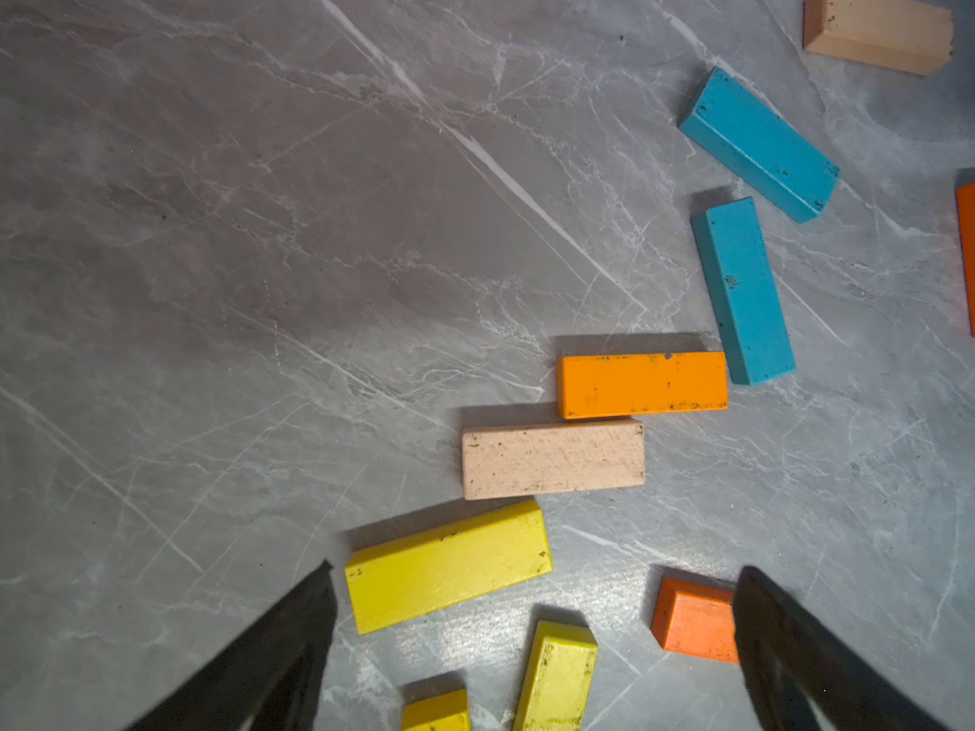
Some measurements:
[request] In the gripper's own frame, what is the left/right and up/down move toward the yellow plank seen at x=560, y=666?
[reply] right: 0.010 m and down: 0.118 m
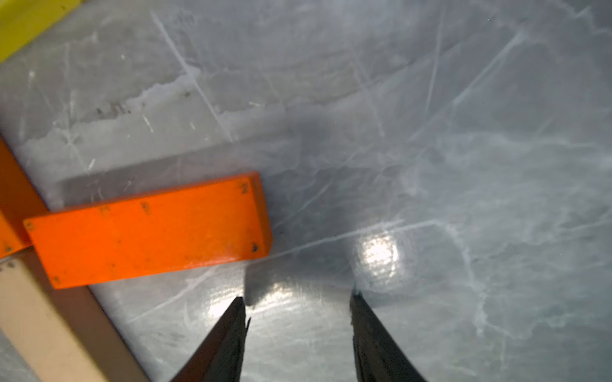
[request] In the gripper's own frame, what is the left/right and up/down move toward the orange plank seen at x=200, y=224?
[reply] left: 0.037 m and up: 0.041 m
